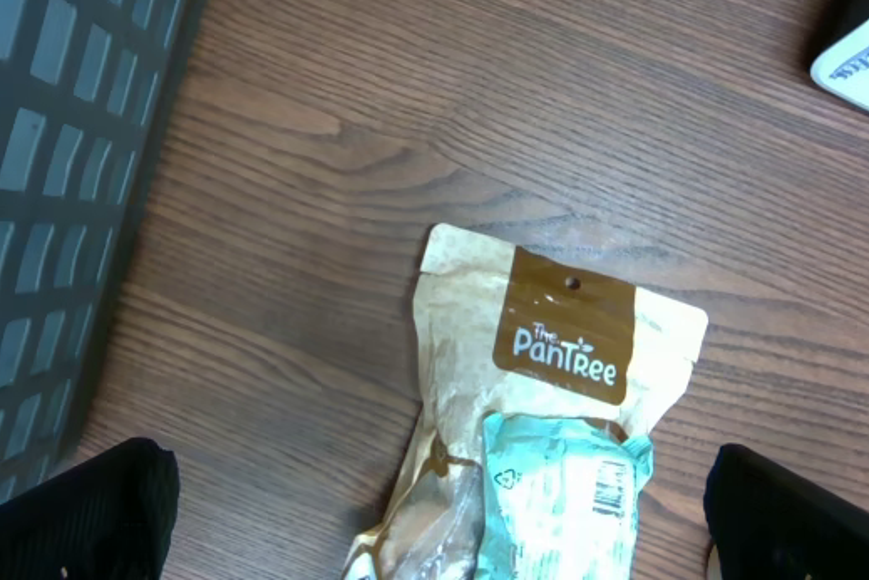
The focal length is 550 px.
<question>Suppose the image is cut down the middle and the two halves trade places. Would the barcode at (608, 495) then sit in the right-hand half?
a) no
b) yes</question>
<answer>a)</answer>
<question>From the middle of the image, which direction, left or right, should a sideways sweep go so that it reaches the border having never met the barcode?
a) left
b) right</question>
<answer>a)</answer>
